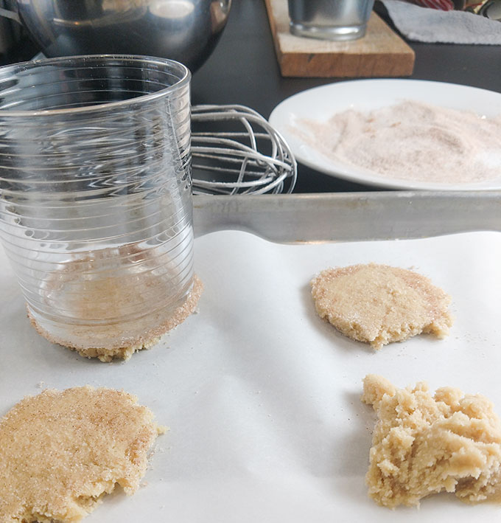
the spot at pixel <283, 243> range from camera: 0.42 meters
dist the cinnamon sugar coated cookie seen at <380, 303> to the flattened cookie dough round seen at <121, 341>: 0.12 meters
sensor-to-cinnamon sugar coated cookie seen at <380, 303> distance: 0.36 meters
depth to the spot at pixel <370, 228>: 0.42 meters
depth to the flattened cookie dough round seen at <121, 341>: 0.35 meters
